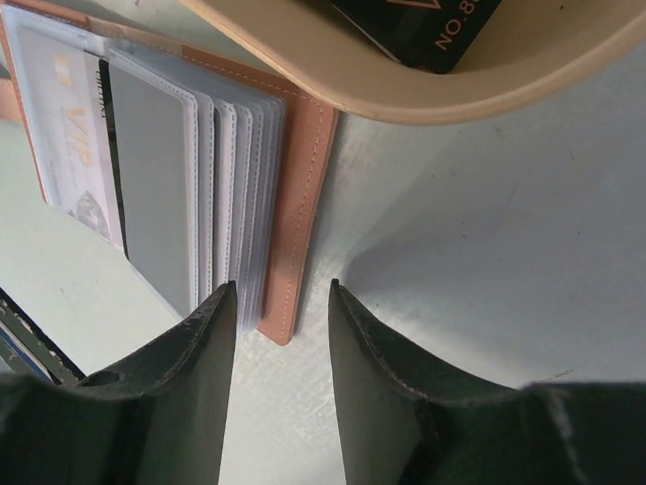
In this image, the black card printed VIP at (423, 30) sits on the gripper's right.
